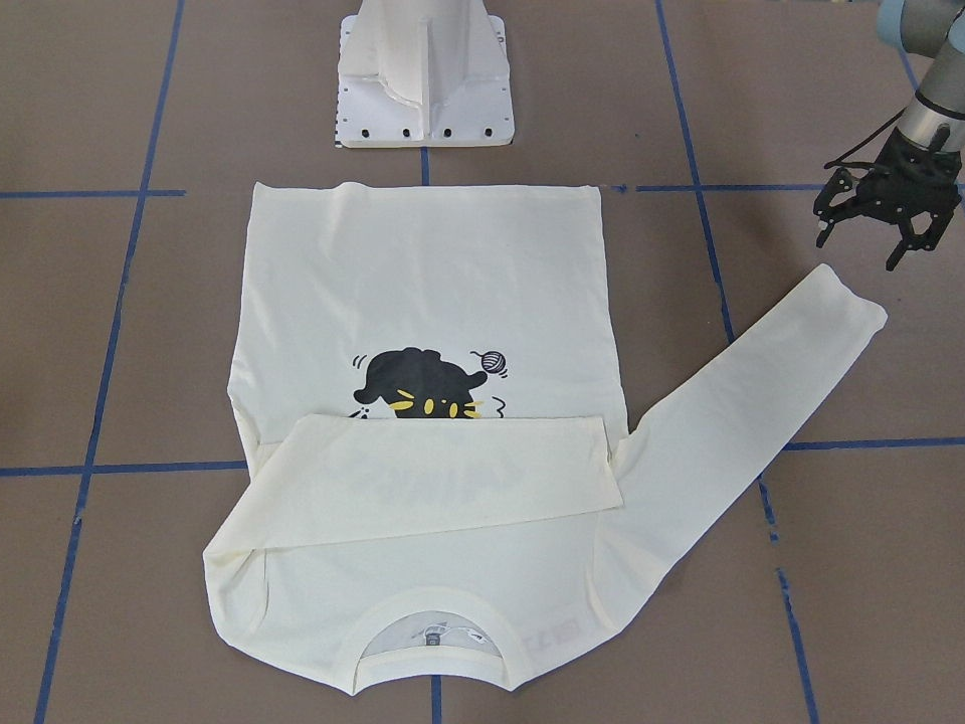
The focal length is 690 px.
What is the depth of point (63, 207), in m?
0.96
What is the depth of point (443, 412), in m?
0.85
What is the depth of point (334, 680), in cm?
72.2
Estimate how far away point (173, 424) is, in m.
0.84
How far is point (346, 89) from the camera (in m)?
1.06
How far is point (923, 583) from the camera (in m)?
0.80
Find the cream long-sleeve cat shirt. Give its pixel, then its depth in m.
(458, 491), 0.806 m
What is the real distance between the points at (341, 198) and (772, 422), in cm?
64.6
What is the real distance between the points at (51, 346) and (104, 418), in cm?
13.0
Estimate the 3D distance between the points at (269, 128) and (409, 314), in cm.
37.7
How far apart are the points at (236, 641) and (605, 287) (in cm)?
62.2
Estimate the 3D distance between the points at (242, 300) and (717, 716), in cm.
74.3
